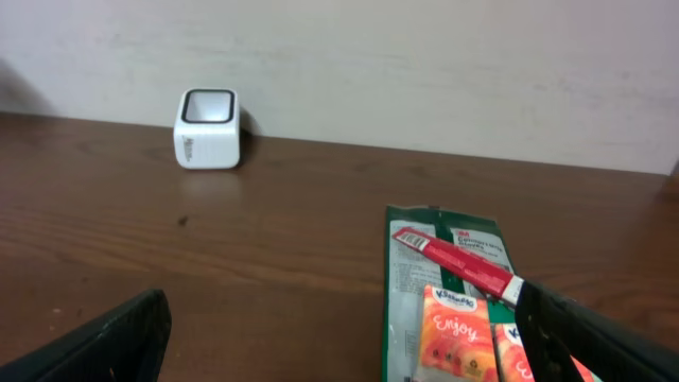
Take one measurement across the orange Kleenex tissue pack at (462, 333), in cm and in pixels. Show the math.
True size: about 5.1 cm
Endpoints: (420, 333), (491, 333)
Apparent size = 491 - 420 = 71 px
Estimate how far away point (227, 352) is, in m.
0.261
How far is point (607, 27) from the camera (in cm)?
49.6
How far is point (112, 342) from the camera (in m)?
0.073
